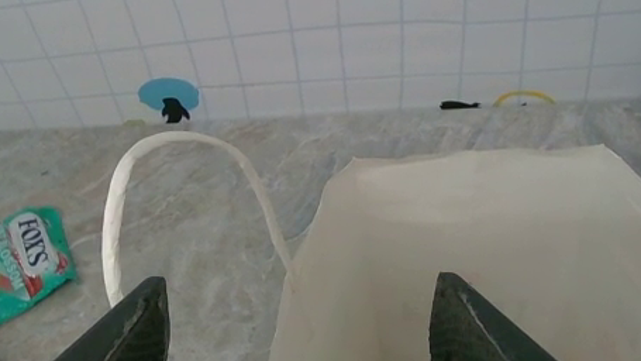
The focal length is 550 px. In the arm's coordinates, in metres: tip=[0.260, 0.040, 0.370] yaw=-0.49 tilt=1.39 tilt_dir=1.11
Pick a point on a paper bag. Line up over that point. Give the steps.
Paper bag: pixel (496, 243)
Spot straight below the gripper: below the picture
Offset right in the picture ≈ 0.077 m
Offset up in the picture ≈ 0.128 m
Picture right, in the arm's axes = (cos(yaw), sin(yaw)) = (cos(-0.49), sin(-0.49)) = (0.882, -0.471)
Picture up, in the arm's axes = (-sin(yaw), cos(yaw)) = (0.471, 0.882)
Move = offset right × picture right + offset up × picture up = 0.077 × (0.882, -0.471) + 0.128 × (0.471, 0.882) = (0.128, 0.077) m
Goal = tip + move = (0.260, 0.040) + (0.128, 0.077) = (0.388, 0.117) m
Length of the move = √(0.128² + 0.077²) = 0.149 m
Lined up before the move (within 0.02 m)? 0.149 ≥ 0.02, so no
